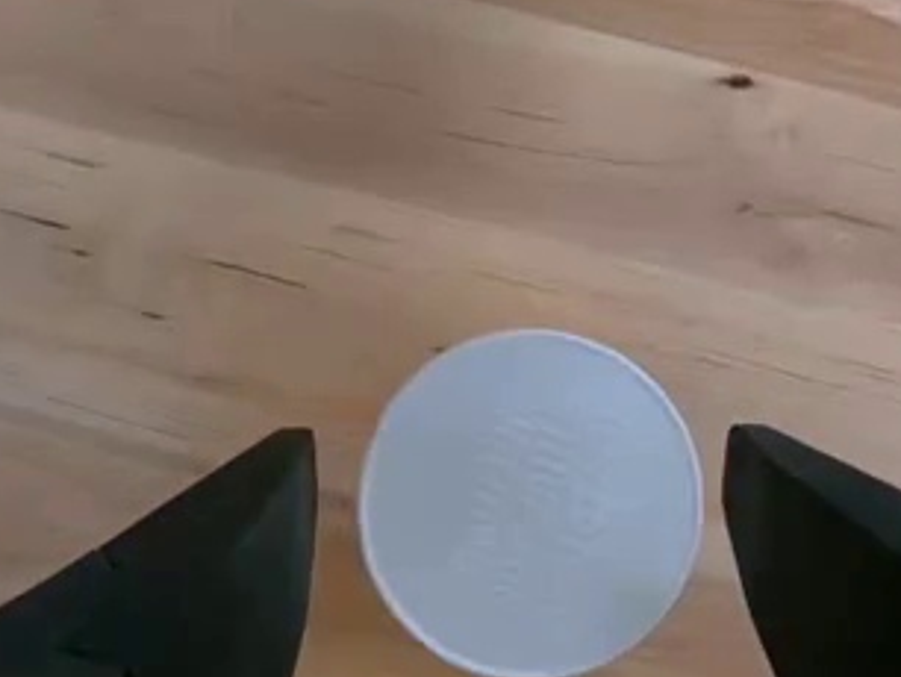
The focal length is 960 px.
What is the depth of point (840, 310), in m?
0.19
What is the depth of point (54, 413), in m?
0.19
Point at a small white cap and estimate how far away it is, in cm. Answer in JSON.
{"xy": [531, 495], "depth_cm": 12.1}
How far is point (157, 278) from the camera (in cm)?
19.0
